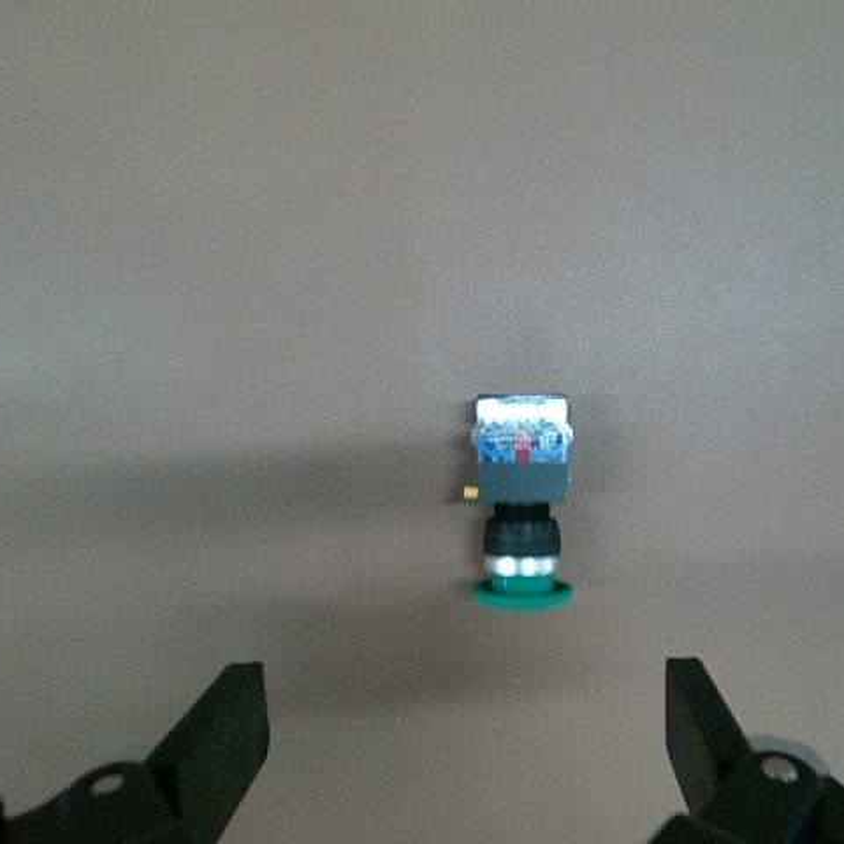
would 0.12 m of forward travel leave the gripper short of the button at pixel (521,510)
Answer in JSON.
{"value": false}
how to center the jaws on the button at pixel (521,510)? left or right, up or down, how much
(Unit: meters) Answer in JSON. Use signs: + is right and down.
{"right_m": 0.015, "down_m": -0.019}
